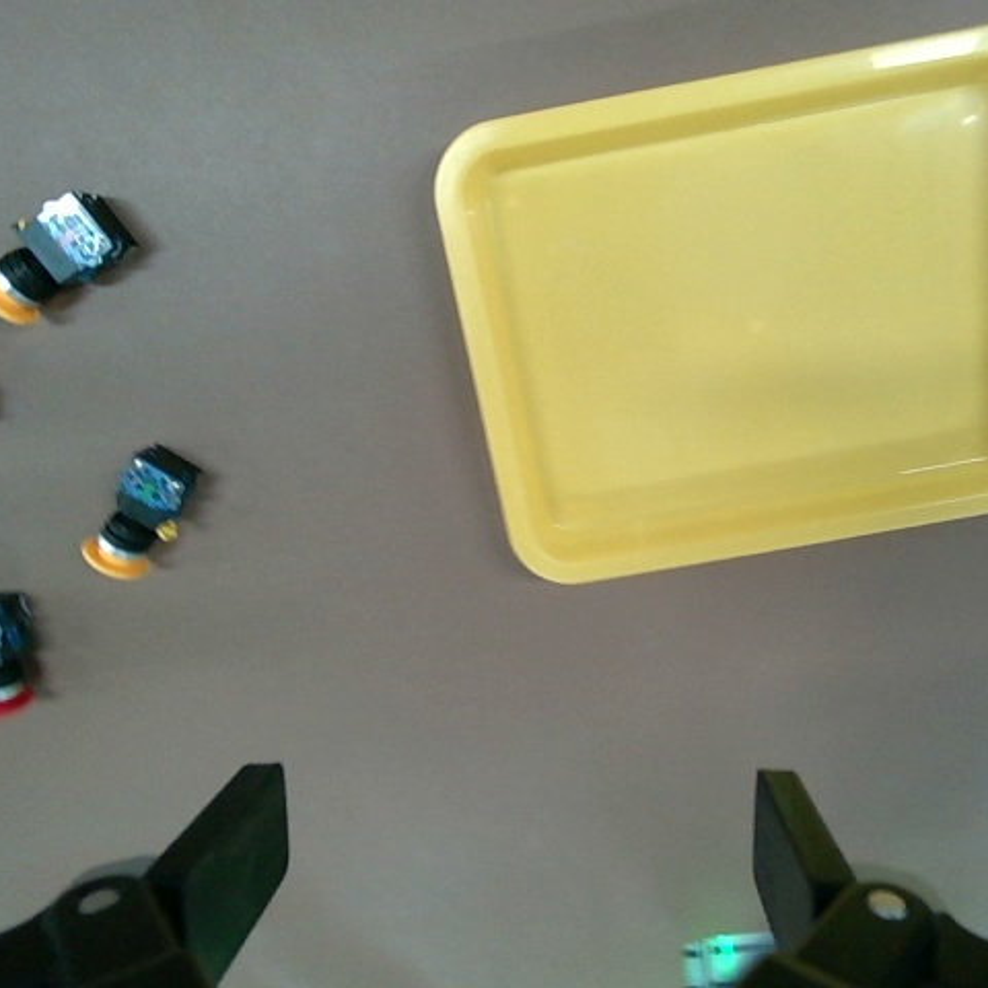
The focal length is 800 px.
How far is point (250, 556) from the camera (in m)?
0.517
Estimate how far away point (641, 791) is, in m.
0.576
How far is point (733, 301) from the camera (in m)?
0.467
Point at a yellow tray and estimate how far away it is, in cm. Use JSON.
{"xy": [762, 299], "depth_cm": 46.7}
